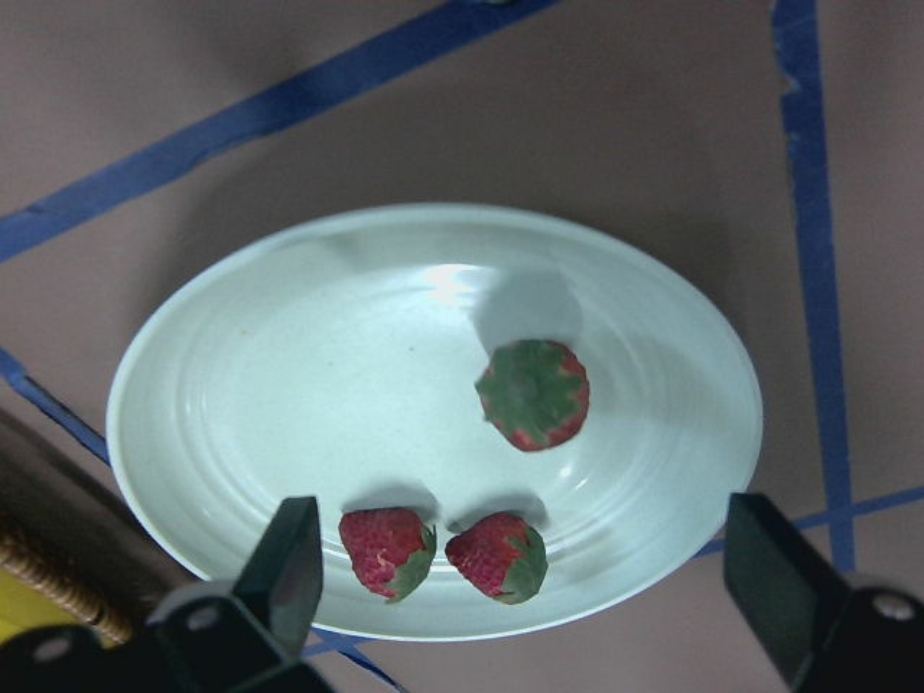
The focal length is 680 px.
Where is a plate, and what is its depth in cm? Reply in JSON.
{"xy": [312, 367], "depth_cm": 20.1}
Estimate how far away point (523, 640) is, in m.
0.34
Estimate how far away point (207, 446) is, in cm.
21.5
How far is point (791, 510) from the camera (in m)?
0.28
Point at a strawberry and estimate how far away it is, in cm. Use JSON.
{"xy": [390, 545], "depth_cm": 23.5}
